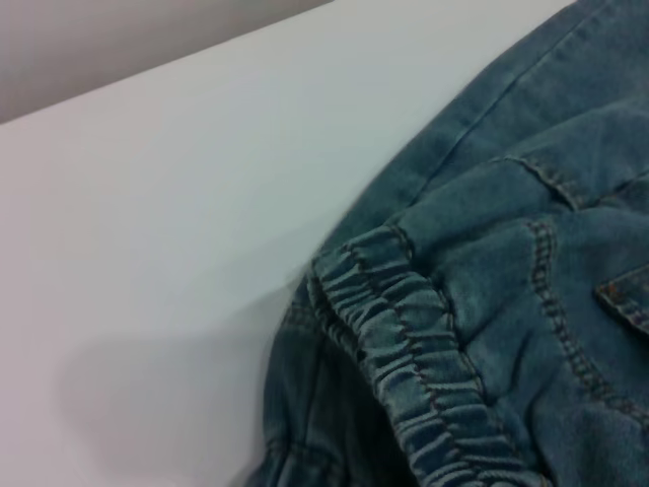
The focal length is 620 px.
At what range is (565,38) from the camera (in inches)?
15.01

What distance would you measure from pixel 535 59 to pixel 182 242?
238mm

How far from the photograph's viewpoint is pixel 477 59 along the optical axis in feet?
1.21

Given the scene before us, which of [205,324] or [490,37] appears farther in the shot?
[490,37]

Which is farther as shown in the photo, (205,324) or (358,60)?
(358,60)

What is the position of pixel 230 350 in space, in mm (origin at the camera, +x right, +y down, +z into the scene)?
(-36, 44, 258)

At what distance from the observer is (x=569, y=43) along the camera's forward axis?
0.38 metres

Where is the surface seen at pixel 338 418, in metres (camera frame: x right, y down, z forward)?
(0.008, 0.067, 0.241)

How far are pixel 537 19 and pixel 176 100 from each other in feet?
0.77

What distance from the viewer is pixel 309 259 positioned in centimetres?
28.5

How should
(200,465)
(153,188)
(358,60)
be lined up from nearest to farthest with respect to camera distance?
1. (200,465)
2. (153,188)
3. (358,60)

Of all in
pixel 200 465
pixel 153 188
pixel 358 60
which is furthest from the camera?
pixel 358 60

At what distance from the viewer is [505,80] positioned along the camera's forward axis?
35.9cm

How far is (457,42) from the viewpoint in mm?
376

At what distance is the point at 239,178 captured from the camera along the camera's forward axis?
1.002 ft

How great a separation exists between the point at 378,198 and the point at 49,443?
178 millimetres

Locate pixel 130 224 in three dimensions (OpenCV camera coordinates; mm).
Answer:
(-86, -10, 285)

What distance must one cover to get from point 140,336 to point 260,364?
0.167ft

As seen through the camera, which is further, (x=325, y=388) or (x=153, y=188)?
(x=153, y=188)

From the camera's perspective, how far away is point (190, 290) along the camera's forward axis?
271mm

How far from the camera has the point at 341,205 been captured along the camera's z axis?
303mm

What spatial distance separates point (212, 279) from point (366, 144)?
11.2 cm

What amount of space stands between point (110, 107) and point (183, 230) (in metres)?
0.09
